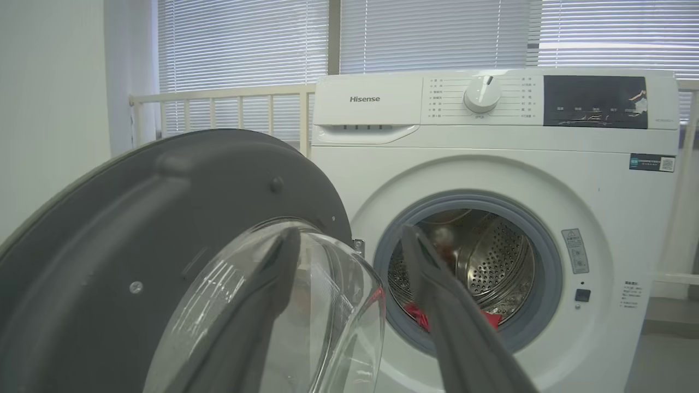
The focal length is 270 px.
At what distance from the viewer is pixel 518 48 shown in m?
1.222

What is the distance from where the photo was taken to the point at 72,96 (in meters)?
1.132

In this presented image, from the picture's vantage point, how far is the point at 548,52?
1196mm

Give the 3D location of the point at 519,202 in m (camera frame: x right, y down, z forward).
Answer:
(0.291, -0.014, 0.451)

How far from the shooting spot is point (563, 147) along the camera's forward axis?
41.2cm

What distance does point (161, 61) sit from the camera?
165.5cm

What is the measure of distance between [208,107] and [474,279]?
157.0cm

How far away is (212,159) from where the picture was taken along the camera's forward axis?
19.4cm

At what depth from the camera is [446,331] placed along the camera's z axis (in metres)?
0.063

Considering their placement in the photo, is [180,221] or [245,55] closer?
[180,221]

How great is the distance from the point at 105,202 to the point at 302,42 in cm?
158.3

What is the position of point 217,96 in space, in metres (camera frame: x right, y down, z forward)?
(-0.731, -0.631, 1.450)

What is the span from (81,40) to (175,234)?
1641 millimetres

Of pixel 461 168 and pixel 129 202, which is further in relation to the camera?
pixel 461 168

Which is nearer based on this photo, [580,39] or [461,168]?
[461,168]

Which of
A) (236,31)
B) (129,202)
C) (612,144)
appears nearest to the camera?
(129,202)

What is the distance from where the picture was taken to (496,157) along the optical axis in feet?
1.443

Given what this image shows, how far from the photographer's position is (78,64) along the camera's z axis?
44.24 inches

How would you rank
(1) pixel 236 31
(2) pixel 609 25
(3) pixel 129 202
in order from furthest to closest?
(1) pixel 236 31, (2) pixel 609 25, (3) pixel 129 202

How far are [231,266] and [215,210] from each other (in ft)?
0.145

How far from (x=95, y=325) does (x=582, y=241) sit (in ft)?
2.004

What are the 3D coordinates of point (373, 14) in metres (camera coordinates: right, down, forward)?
(0.122, -1.010, 1.341)

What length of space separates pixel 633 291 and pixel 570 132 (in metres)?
0.280
